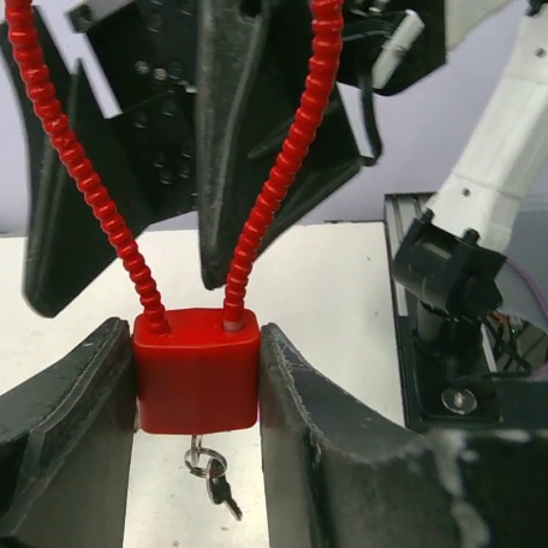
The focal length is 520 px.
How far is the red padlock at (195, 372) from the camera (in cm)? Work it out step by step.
True size ≈ 3.3 cm
Endpoints: (195, 309), (195, 434)
Apparent size = 434 − 309 = 125 px
Depth = focal length × true size / apparent size = 520 × 3.3 / 125 = 13.7 cm
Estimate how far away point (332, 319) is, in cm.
61.7
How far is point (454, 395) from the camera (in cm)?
49.5
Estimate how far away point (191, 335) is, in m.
0.133
